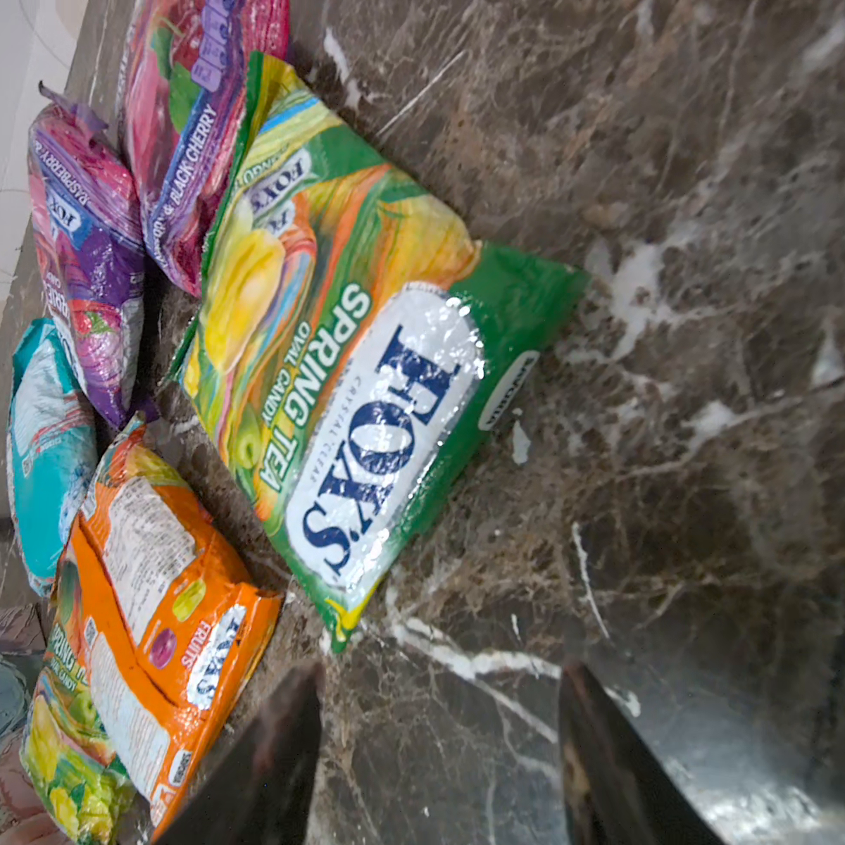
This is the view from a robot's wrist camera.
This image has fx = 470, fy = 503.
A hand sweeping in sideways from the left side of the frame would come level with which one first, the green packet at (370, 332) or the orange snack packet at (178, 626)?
The orange snack packet.

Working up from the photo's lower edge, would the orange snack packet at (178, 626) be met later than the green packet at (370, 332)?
No.

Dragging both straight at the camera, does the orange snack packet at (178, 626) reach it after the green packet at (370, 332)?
Yes.

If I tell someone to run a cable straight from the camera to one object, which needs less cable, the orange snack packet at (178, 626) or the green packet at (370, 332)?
The green packet.

